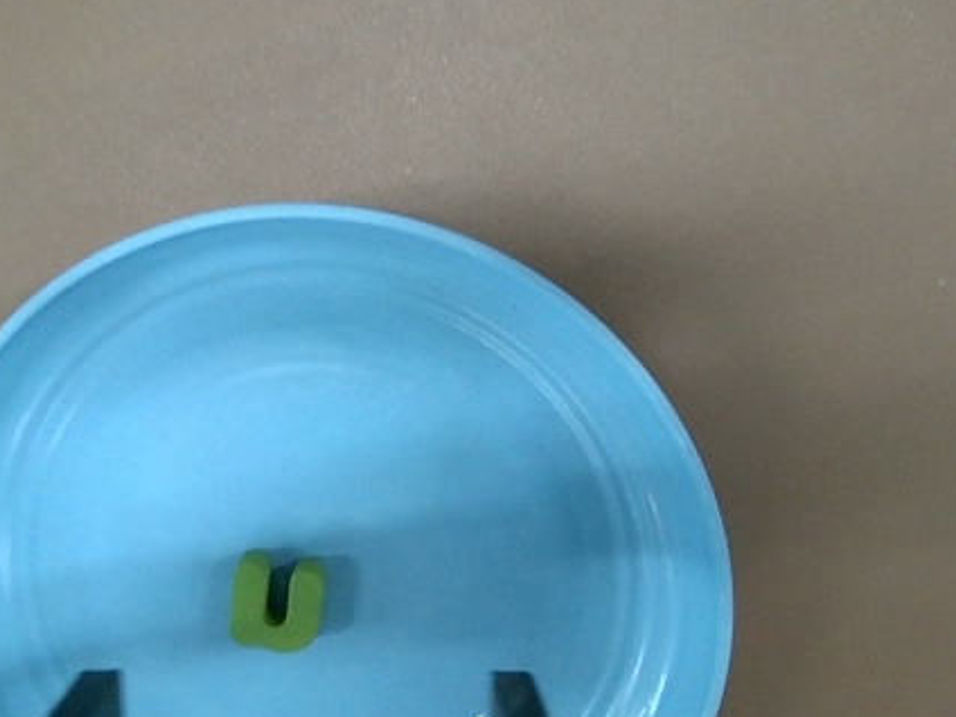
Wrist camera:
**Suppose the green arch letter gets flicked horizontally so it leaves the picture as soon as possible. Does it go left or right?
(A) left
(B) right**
A

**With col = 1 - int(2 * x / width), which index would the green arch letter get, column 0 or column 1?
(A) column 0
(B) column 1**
B

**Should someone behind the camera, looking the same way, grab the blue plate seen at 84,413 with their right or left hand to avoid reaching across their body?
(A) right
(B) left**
B

